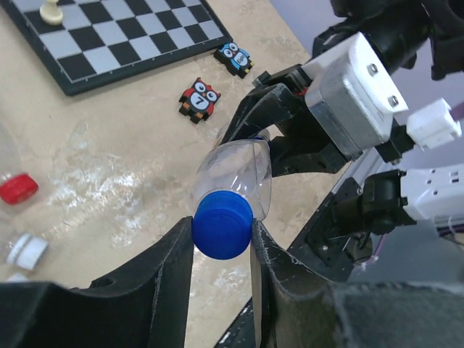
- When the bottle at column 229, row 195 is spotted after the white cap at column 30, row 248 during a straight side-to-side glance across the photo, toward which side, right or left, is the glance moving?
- Right.
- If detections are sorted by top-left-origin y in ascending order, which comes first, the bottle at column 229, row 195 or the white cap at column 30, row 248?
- The bottle.
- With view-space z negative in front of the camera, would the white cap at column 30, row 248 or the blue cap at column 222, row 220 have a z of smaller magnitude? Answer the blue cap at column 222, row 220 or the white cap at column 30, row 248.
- The blue cap.
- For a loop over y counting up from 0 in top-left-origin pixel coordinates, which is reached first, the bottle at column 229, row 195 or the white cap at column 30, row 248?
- The bottle.
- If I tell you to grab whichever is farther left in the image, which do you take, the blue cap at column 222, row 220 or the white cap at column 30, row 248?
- The white cap.
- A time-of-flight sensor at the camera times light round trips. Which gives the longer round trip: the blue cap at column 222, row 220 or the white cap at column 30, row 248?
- The white cap.
